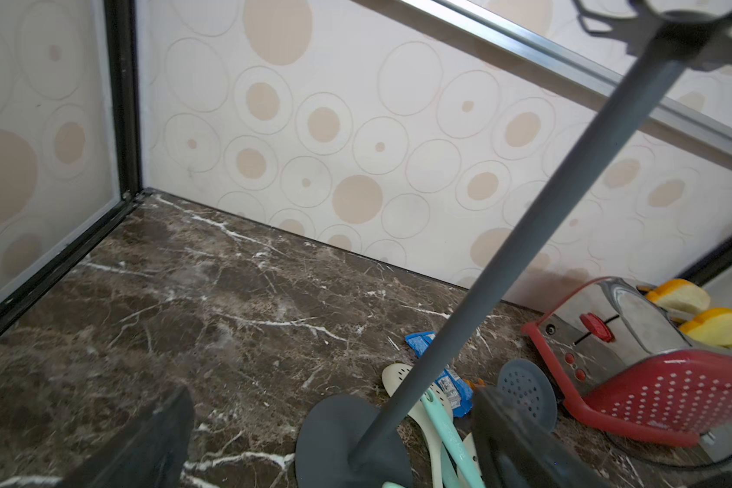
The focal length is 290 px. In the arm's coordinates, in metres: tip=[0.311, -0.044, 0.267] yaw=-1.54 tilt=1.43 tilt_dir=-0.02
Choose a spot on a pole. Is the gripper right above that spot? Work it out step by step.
Pole: pixel (658, 68)
Going straight down, the gripper lands: below the picture
Error right in the picture ≈ 0.115 m
Error up in the picture ≈ 0.101 m
Picture right, in the arm's axes = (cos(yaw), sin(yaw)) = (cos(-1.54), sin(-1.54)) = (0.031, -1.000)
Picture up, in the arm's axes = (-sin(yaw), cos(yaw)) = (1.000, 0.031)
Move = error right × picture right + error up × picture up = 0.115 × (0.031, -1.000) + 0.101 × (1.000, 0.031) = (0.105, -0.112) m
Goal = tip + move = (0.311, -0.044) + (0.105, -0.112) = (0.416, -0.156) m
Length of the move = √(0.105² + (-0.112)²) = 0.154 m
Lined up (within 0.02 m)? 0.154 ≥ 0.02, so no
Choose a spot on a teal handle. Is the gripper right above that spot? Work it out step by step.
Teal handle: pixel (444, 426)
Going straight down, the gripper lands: below the picture
Error right in the picture ≈ 0.197 m
Error up in the picture ≈ 0.096 m
Picture right, in the arm's axes = (cos(yaw), sin(yaw)) = (cos(-1.54), sin(-1.54)) = (0.031, -1.000)
Picture up, in the arm's axes = (-sin(yaw), cos(yaw)) = (1.000, 0.031)
Move = error right × picture right + error up × picture up = 0.197 × (0.031, -1.000) + 0.096 × (1.000, 0.031) = (0.102, -0.194) m
Goal = tip + move = (0.311, -0.044) + (0.102, -0.194) = (0.413, -0.238) m
Length of the move = √(0.102² + (-0.194)²) = 0.219 m
Lined up (within 0.02 m)? 0.219 ≥ 0.02, so no
